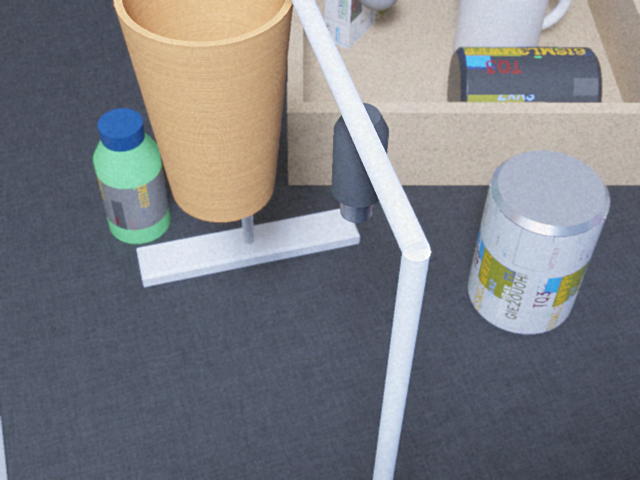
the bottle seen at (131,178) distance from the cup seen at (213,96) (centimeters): 28
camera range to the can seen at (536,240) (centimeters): 54
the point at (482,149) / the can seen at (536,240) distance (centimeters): 16
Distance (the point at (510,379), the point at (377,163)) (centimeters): 36
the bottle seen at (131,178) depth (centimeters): 62
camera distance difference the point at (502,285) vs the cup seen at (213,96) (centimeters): 23
